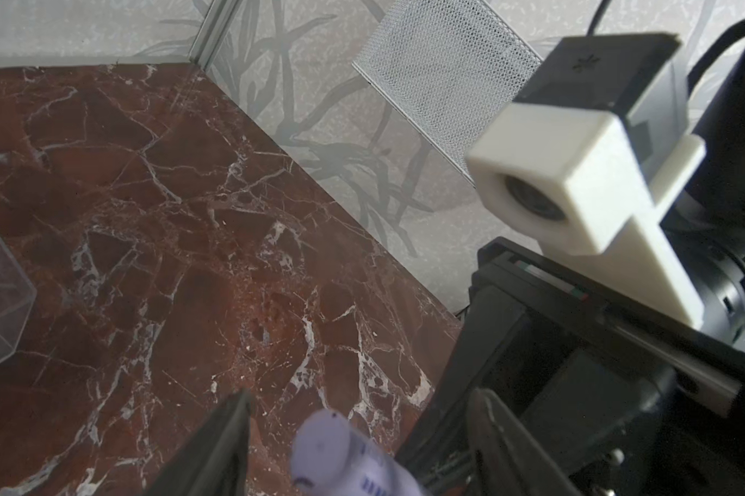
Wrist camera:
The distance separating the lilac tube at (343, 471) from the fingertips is 1.6 cm.
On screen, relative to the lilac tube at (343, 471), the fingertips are higher.
